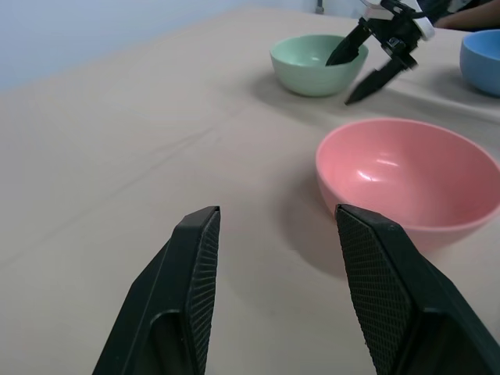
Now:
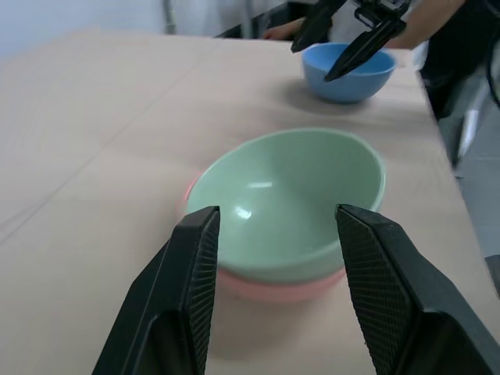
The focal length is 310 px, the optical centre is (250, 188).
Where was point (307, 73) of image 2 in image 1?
[469, 62]
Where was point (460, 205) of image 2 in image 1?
out of view
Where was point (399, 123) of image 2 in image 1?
out of view
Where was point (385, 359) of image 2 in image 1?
on the gripper
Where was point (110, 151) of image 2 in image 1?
[254, 108]
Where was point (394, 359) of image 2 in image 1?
on the gripper
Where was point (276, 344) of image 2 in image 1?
hidden
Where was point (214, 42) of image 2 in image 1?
hidden
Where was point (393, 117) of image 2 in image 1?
out of view
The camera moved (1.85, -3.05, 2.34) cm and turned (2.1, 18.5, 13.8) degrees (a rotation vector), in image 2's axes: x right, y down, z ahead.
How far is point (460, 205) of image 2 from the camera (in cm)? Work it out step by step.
In image 1: out of view, so can't triangulate
Depth ~ 28.0 cm
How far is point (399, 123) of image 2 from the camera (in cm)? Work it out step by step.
In image 1: out of view, so can't triangulate
Depth ~ 38.5 cm
